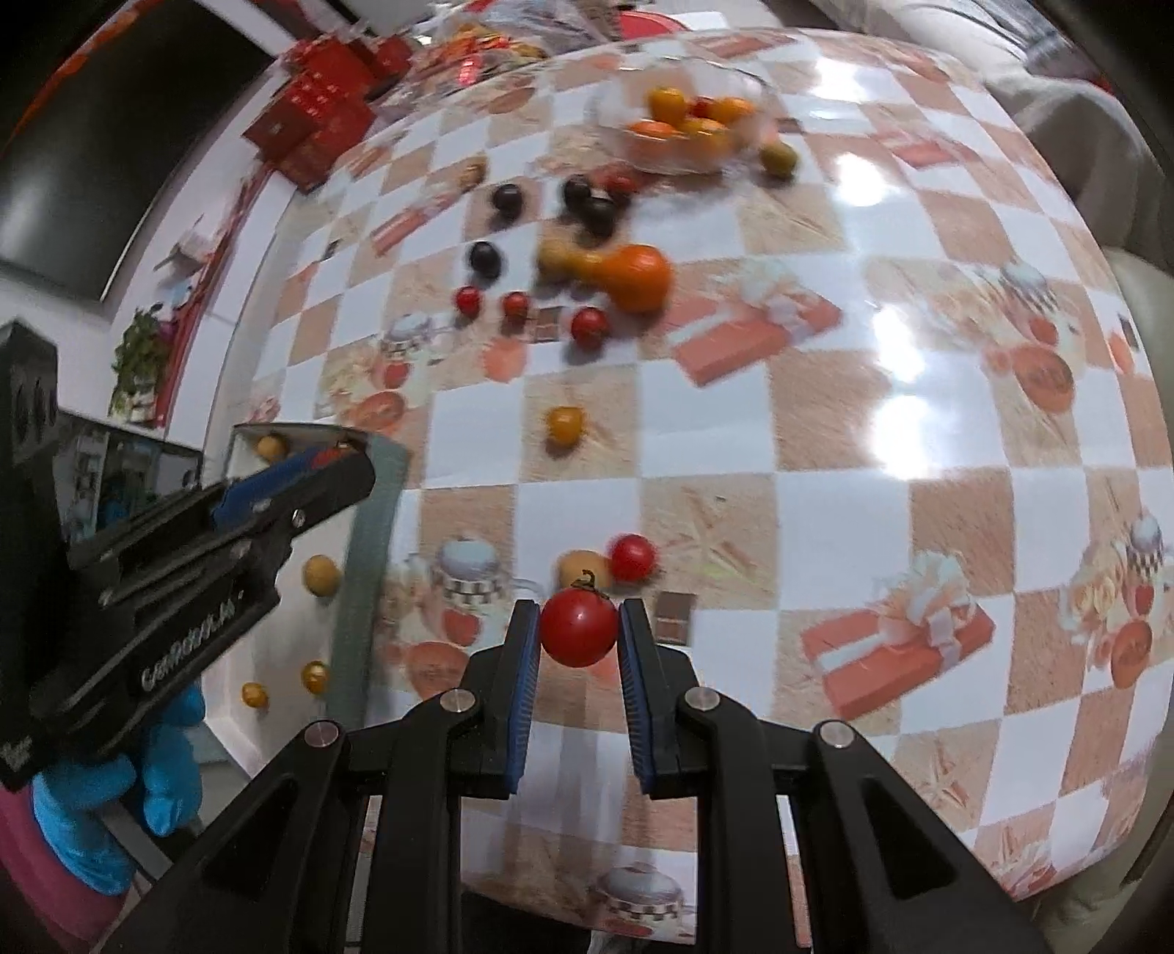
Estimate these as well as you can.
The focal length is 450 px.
[request] What's the camera's distance to the red tomato near (633,558)?
[reply] 7.7 inches
[request] I'm about to grab the red tomato near (633,558). How wide is it?
[reply] 0.8 inches
